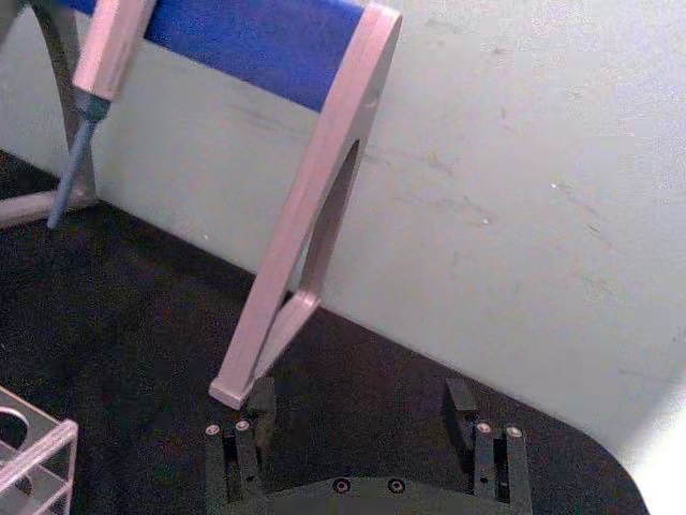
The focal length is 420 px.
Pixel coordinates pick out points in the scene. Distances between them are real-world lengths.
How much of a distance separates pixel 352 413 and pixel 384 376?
0.205 feet

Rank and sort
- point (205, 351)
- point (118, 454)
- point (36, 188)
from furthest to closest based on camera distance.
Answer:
point (36, 188)
point (205, 351)
point (118, 454)

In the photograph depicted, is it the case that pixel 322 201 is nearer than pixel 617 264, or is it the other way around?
pixel 322 201

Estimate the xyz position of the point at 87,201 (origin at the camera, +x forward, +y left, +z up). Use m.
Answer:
(0.462, 0.279, 0.063)

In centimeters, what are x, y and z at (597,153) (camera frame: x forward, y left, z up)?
(34.5, -21.2, 8.6)

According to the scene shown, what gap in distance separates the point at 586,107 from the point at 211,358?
0.360 m

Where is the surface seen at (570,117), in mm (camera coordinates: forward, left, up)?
(341, -188, 114)

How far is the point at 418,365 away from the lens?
416mm

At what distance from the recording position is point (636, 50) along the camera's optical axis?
31.5 centimetres

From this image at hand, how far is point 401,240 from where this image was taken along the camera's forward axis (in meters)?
0.412

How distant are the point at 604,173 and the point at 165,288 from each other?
1.298ft

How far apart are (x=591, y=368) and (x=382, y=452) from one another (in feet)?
0.770

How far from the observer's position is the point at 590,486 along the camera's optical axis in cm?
35.9

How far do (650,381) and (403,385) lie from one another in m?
0.235

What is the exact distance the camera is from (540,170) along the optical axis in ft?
1.184

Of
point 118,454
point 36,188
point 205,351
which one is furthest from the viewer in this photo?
point 36,188

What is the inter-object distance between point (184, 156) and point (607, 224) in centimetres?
41.3

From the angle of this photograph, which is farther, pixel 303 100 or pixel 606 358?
pixel 606 358

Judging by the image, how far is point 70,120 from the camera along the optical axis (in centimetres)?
41.4

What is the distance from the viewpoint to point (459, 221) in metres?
0.392

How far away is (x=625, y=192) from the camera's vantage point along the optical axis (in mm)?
349

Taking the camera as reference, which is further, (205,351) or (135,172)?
(135,172)

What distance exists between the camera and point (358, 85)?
0.252 m
